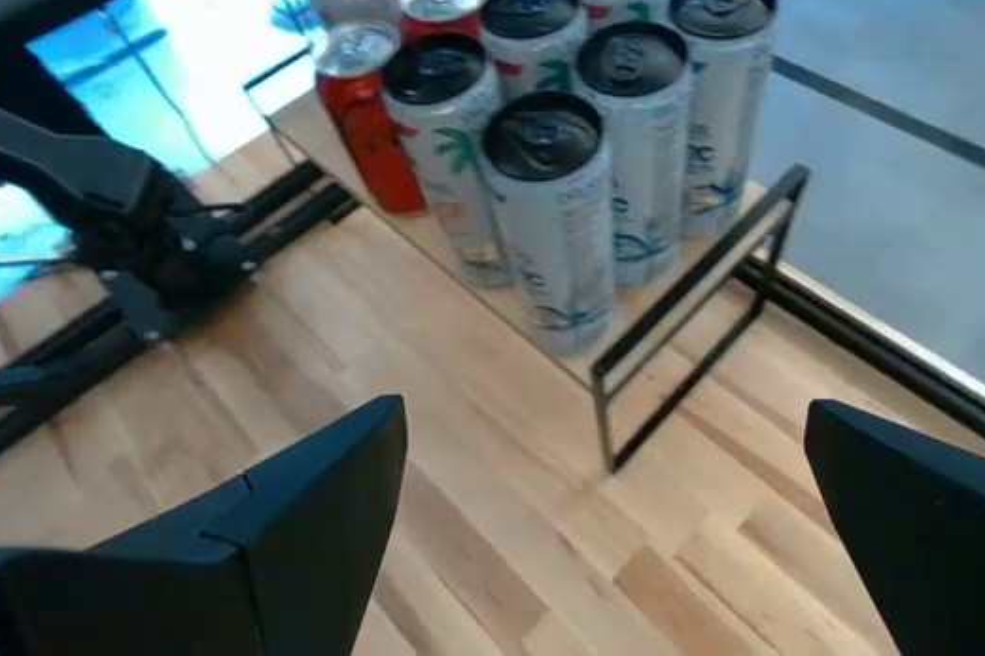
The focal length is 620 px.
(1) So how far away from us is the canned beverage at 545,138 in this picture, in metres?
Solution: Maybe 0.264 metres.
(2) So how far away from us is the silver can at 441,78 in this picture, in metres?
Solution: Maybe 0.296 metres.
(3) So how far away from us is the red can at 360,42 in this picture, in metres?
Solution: Maybe 0.374 metres.
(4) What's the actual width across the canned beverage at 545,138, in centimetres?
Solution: Around 5.2 centimetres across.
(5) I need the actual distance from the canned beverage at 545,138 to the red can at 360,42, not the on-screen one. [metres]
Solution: My estimate is 0.185 metres.
